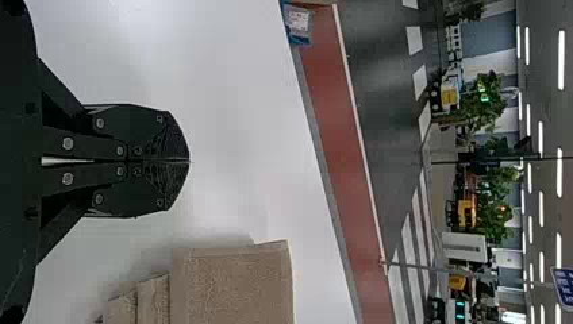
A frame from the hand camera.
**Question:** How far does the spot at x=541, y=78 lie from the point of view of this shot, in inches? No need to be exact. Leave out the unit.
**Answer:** 332

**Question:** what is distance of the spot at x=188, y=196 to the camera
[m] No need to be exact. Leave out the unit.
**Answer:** 0.30

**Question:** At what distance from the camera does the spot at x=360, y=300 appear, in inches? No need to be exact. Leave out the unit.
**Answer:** 112

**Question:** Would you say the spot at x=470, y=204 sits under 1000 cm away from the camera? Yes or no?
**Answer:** yes

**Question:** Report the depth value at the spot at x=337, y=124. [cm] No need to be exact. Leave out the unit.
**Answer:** 264

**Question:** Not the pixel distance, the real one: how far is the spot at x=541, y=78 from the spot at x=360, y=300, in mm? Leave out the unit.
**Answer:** 9490

